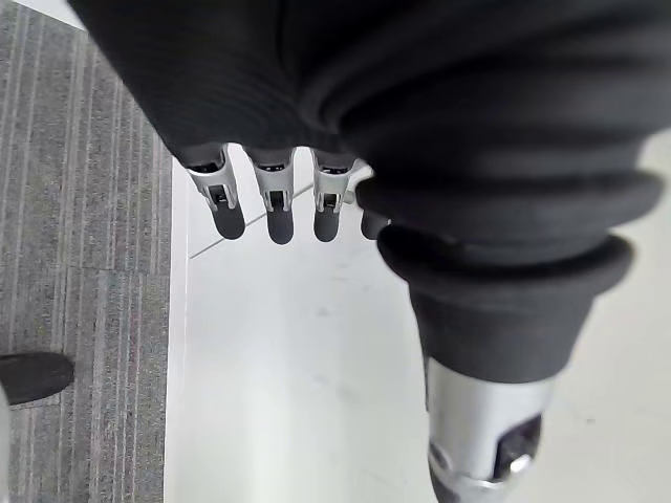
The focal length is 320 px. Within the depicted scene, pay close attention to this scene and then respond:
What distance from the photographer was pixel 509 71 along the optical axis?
0.040 meters

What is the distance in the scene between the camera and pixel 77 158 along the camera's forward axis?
20.56 inches

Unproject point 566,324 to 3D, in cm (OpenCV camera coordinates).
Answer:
(3.7, 1.1, 5.3)

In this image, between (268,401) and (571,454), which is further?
(268,401)

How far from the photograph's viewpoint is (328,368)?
285mm

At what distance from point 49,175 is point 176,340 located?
0.326 meters

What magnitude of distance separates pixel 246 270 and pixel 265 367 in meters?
0.123

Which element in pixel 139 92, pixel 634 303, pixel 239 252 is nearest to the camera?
pixel 139 92

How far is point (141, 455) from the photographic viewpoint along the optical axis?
1.700 ft

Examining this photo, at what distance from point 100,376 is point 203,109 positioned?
0.611 metres

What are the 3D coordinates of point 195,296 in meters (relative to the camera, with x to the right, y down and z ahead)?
(-0.241, 0.061, 0.510)

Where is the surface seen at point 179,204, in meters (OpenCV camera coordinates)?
(-0.301, -0.097, 0.579)

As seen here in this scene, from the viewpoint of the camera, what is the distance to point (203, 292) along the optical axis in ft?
1.609

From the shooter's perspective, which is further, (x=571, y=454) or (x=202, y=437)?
(x=202, y=437)

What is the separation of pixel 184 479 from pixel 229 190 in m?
0.559

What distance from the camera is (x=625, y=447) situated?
14.3 cm

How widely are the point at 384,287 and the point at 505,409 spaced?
0.594 ft

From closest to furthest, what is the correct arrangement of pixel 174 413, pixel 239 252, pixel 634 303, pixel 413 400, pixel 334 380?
1. pixel 634 303
2. pixel 413 400
3. pixel 334 380
4. pixel 239 252
5. pixel 174 413

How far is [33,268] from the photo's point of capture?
1.539 feet

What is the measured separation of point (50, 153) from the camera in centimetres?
50.1

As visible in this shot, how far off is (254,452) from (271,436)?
1.79 inches

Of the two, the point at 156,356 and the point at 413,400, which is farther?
the point at 156,356

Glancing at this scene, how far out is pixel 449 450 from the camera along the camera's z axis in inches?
2.69
